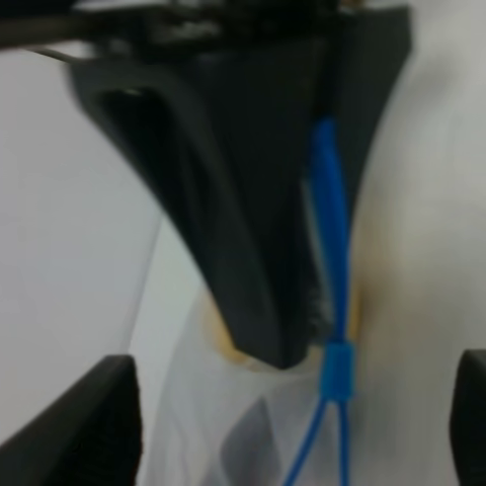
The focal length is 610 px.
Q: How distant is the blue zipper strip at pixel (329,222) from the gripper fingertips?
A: Approximately 3.6 centimeters.
